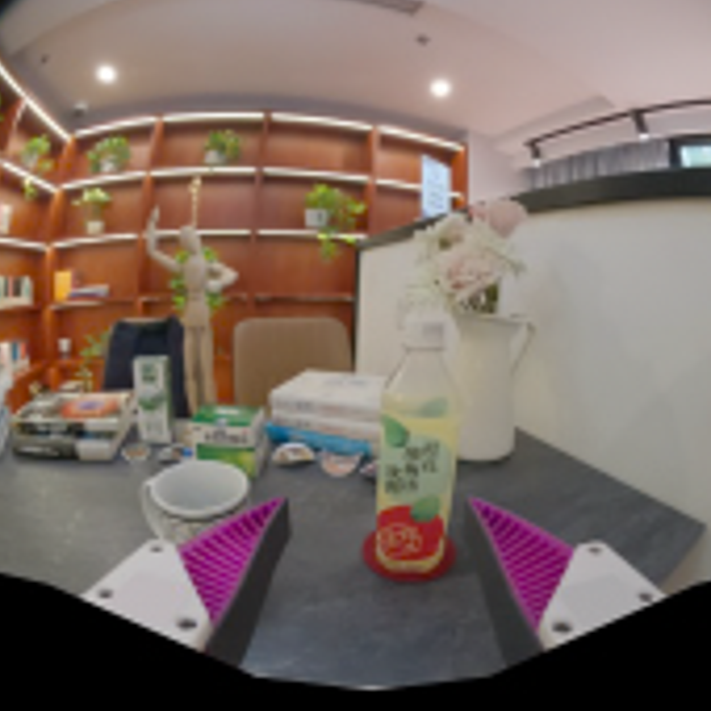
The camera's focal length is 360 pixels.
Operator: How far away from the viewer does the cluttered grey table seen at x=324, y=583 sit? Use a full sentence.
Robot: Looking through the camera, the cluttered grey table seen at x=324, y=583 is about 10.3 in away.
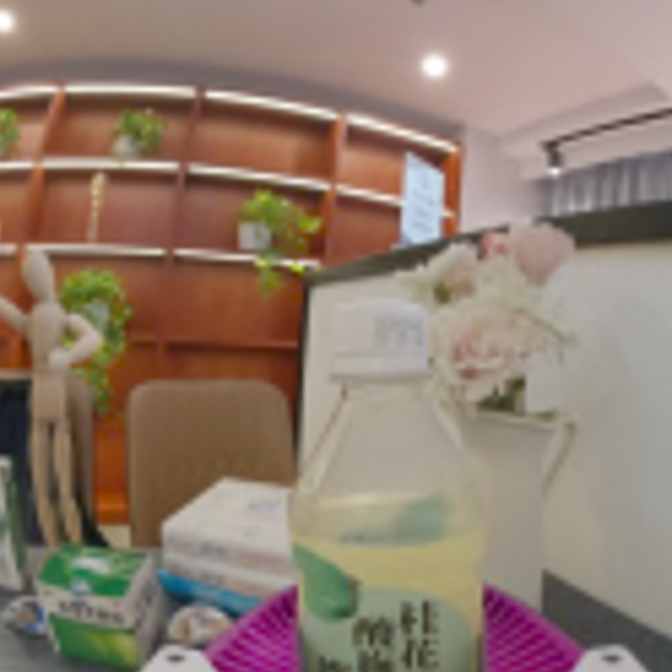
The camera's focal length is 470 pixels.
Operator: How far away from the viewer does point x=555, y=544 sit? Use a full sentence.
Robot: Looking through the camera, point x=555, y=544 is about 18.7 in away.
